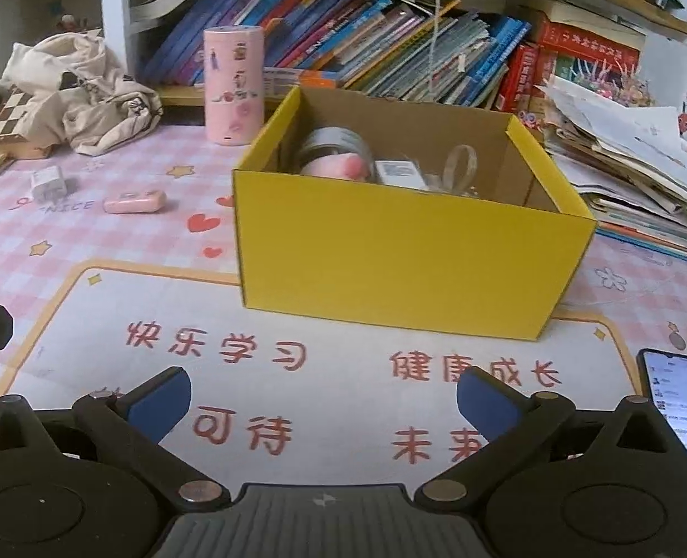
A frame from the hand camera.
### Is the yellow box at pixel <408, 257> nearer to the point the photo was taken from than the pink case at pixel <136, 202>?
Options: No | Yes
Yes

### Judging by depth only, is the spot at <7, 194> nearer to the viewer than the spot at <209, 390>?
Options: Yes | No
No

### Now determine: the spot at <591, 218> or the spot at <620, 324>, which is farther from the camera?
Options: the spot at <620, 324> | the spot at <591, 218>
the spot at <620, 324>

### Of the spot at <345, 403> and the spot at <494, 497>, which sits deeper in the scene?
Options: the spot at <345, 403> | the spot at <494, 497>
the spot at <345, 403>

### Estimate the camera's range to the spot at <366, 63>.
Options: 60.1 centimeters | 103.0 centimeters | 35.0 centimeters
60.1 centimeters

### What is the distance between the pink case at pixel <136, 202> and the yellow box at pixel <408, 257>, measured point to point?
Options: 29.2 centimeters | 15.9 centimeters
29.2 centimeters

